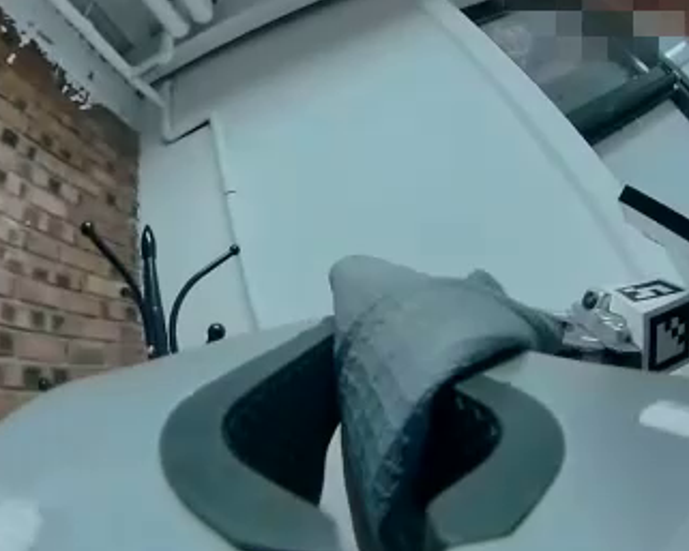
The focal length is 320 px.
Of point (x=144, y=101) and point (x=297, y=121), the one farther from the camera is point (x=144, y=101).
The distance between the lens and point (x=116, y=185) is 0.972 m.
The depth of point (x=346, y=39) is 1.030 m.
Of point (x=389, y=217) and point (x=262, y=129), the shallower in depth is point (x=389, y=217).
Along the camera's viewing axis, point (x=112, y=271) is 0.878 m out.
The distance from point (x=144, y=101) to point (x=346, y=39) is 0.980 m.
